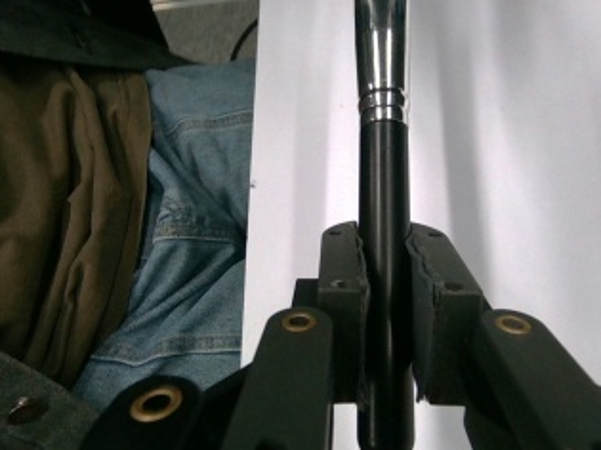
Question: What is the depth value of the point at x=172, y=138? Measure in cm. No need to be exact. Write numbers in words.
Answer: Thirty-five centimetres.

Question: How far from the camera would you say the brush @ x=382, y=235 is? Measure in cm. No need to be exact. Write numbers in words.
Answer: Nine centimetres.

Question: Of the point at x=573, y=187 and the point at x=262, y=163, which one is farther from the camera?
Answer: The point at x=262, y=163.

Question: What is the depth value of the point at x=287, y=330? Measure in cm. No need to be exact. Write numbers in words.
Answer: Seven centimetres.

Question: whats closer to the camera the point at x=445, y=311 or the point at x=109, y=319
Answer: The point at x=445, y=311.

